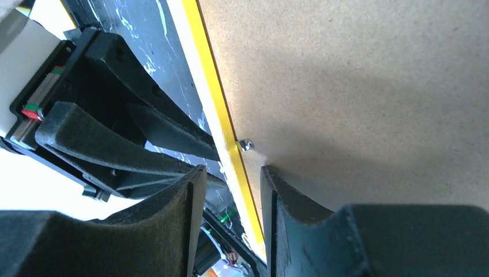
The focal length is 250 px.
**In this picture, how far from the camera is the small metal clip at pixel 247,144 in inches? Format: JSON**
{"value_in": 6}

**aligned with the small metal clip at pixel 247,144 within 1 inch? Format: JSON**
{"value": true}

